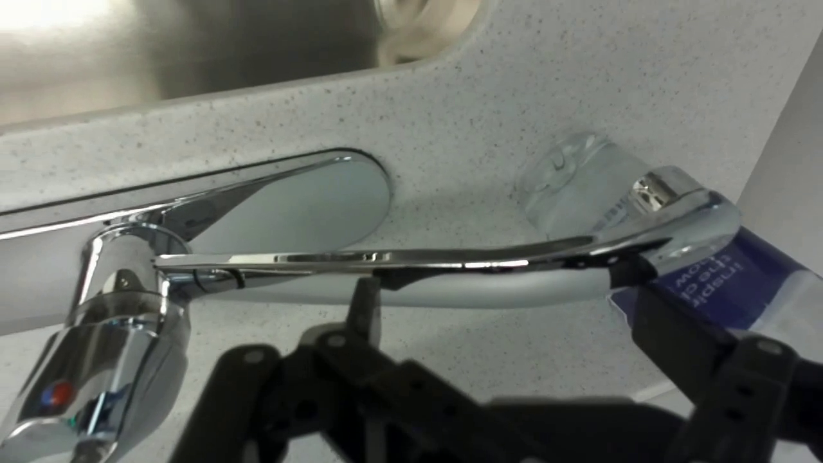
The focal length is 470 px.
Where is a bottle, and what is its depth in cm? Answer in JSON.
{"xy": [578, 181], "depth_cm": 29.3}
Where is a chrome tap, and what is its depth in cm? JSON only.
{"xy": [98, 394], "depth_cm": 15.0}
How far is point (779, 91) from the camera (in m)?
0.34
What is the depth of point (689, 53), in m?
0.29
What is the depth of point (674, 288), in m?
0.24
